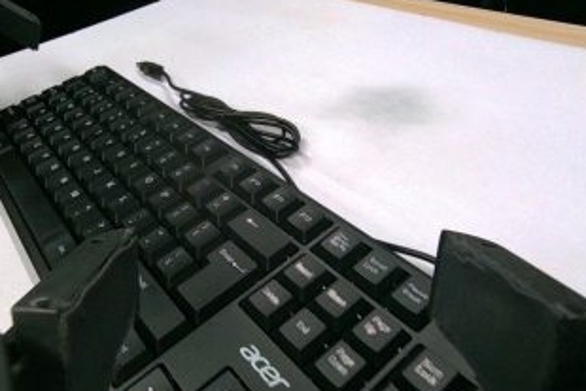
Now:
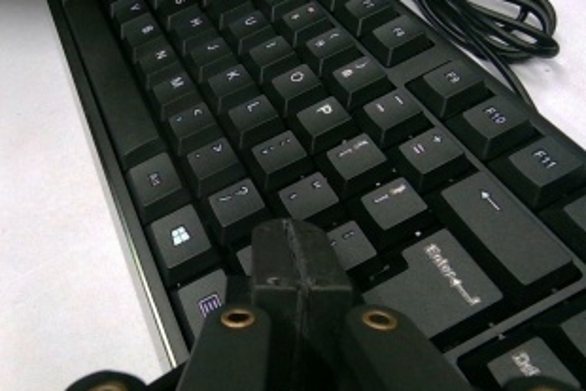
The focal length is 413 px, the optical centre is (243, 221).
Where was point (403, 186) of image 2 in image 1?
[207, 224]
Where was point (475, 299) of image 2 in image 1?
[244, 270]
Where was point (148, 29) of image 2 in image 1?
[55, 166]
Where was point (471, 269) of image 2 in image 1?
[242, 256]
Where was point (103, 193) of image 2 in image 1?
[26, 272]
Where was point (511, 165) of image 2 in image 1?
[263, 203]
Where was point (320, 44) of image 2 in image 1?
[163, 160]
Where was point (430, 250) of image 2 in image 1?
[221, 252]
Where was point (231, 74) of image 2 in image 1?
[110, 184]
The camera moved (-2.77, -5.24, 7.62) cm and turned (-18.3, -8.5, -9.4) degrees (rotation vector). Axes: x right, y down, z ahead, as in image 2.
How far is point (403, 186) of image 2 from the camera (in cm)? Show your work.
Same point in image 1: (207, 224)
Lens distortion: small
Without the rotation = (207, 224) rotated by (18.3, 8.5, 9.4) degrees = (280, 87)
Shift in x = 280 - 403 = -123 px
Pixels from centre = 280 - 243 = 37 px
Depth = (focal length × move right - pixels from centre × move ahead) / shift = (413 × (-2.77) - 37 × 7.62) / (-123) = (-1144.01 - 281.94) / (-123) = -1425.95 / (-123) = 11.6 cm
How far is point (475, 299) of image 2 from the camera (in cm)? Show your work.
Same point in image 1: (244, 270)
Lens distortion: small
Without the rotation = (244, 270) rotated by (18.3, 8.5, 9.4) degrees = (309, 142)
Shift in x = 309 - 475 = -166 px
Pixels from centre = 309 - 243 = 66 px
Depth = (focal length × move right - pixels from centre × move ahead) / shift = (413 × (-2.77) - 66 × 7.62) / (-166) = (-1144.01 - 502.92) / (-166) = -1646.93 / (-166) = 9.9 cm
